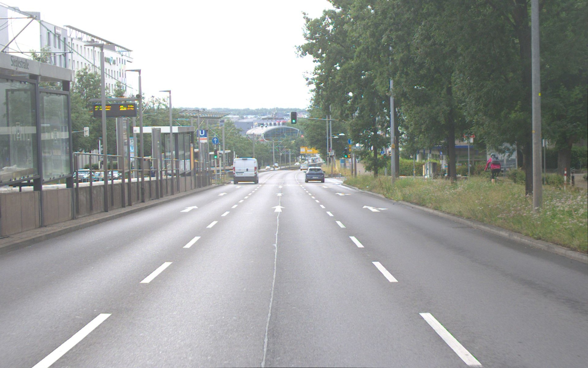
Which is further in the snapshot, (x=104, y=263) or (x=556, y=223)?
(x=556, y=223)

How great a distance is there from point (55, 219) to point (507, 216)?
1042 cm

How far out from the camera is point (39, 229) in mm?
22643

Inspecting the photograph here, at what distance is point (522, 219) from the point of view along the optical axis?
22657 millimetres

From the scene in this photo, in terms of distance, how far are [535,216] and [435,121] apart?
1603 cm

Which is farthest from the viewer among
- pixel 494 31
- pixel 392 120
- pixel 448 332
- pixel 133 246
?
pixel 392 120

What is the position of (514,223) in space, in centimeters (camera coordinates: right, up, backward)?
(500, -96, -2366)

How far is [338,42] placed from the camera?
61419 mm

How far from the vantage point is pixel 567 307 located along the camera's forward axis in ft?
38.3

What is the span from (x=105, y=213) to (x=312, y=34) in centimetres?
3043

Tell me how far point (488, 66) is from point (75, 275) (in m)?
14.2

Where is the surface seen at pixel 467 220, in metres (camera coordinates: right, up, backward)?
(4.69, -1.05, -28.09)

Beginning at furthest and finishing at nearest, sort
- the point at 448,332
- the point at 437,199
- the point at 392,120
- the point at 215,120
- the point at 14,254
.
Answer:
the point at 215,120 > the point at 392,120 > the point at 437,199 > the point at 14,254 > the point at 448,332

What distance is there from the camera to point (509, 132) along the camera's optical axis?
26.1 metres

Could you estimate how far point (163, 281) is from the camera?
14.2 m

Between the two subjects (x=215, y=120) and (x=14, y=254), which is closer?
(x=14, y=254)

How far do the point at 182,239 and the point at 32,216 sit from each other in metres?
3.23

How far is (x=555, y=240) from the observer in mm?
19411

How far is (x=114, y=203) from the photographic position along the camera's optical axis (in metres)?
32.1

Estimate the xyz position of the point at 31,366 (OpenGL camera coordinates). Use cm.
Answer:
(-205, -145, -823)

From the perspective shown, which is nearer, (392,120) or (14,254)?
(14,254)

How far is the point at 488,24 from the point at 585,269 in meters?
10.2

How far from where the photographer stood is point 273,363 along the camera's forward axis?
8.31 m
